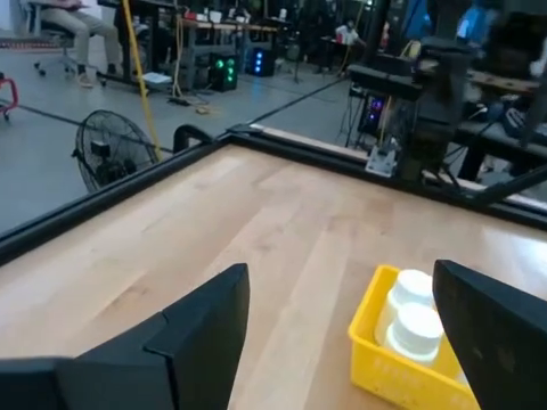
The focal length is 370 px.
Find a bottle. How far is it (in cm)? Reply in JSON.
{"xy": [414, 331], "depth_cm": 27.1}
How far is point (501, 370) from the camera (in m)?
0.075
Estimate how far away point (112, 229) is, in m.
0.425
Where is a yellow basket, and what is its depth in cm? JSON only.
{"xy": [414, 386], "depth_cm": 27.4}
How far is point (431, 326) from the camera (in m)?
0.274
